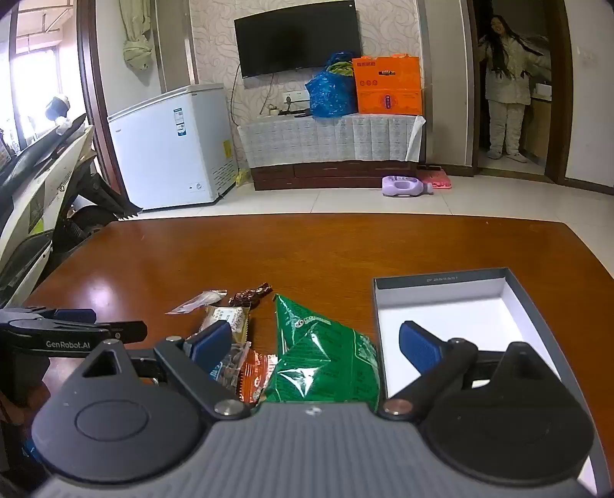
Of the pair the surface at (492, 232) and the surface at (396, 122), the one farther out is the surface at (396, 122).
The scene depth at the surface at (108, 138) is 5.9 ft.
From the lens, the surface at (187, 205) is about 6.7 ft away.
The real-world distance between the surface at (396, 122) and the surface at (108, 138) is approximately 7.4 ft.
